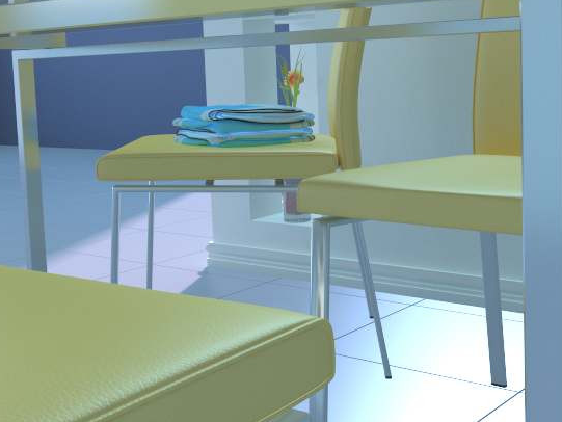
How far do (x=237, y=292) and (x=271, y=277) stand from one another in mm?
160

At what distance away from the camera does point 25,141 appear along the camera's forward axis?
152 centimetres

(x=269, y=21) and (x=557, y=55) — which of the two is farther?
(x=269, y=21)

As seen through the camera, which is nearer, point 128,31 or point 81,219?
point 81,219

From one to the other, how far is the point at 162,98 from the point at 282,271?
11.3ft

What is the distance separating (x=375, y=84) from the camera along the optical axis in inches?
78.9

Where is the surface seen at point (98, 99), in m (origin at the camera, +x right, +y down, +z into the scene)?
(-1.17, -0.72, 5.84)

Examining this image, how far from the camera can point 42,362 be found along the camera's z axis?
44cm

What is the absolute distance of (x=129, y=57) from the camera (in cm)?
561

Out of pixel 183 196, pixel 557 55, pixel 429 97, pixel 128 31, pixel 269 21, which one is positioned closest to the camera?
pixel 557 55

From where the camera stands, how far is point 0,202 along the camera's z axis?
12.1 ft

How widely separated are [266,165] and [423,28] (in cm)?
49

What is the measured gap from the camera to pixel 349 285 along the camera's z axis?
211cm

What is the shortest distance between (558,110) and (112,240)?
48.5 inches

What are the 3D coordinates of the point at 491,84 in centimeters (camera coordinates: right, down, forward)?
(30, -18, 132)

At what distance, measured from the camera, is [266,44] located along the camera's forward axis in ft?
3.84

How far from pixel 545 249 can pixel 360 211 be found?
70cm

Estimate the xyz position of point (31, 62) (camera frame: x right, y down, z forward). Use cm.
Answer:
(-42, -25, 151)

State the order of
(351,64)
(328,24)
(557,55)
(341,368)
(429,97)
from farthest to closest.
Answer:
(328,24), (429,97), (341,368), (351,64), (557,55)

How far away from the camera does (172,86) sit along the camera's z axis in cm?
542

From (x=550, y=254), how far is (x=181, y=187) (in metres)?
1.18

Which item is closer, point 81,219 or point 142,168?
point 142,168

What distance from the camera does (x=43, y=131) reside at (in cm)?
624
